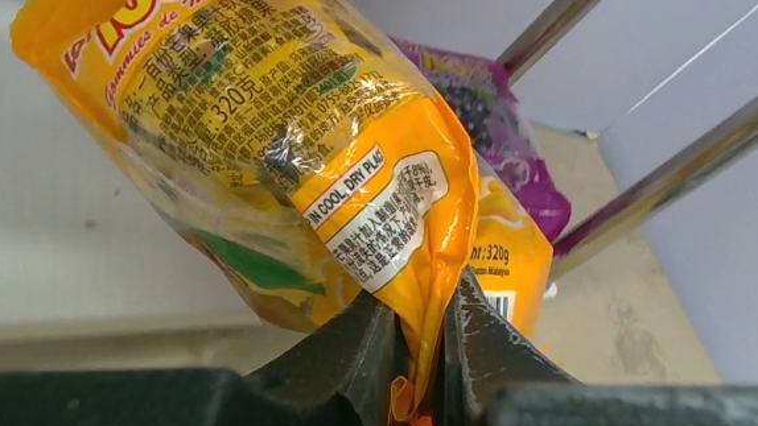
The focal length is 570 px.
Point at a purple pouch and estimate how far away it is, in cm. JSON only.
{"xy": [468, 77], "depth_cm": 40.5}
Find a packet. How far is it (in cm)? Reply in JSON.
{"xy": [284, 136], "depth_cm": 10.9}
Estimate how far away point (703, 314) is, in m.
0.702
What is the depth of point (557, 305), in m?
0.531
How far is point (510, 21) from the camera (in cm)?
60.9
